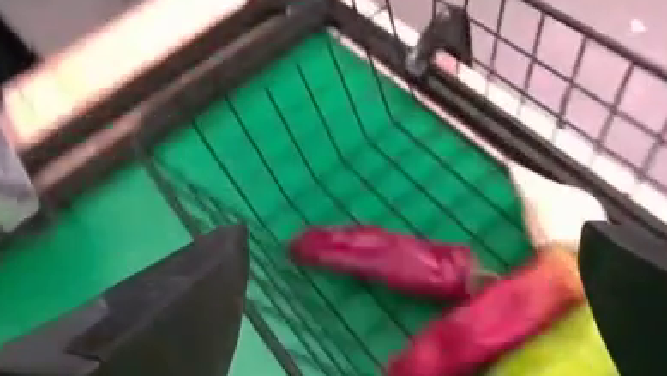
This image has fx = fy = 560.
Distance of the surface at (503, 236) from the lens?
About 37 cm.

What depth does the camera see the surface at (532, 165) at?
About 39 cm.

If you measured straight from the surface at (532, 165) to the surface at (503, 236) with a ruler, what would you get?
About 6 cm.

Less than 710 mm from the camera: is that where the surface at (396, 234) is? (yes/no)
Yes.

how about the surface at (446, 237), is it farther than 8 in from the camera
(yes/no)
Yes.

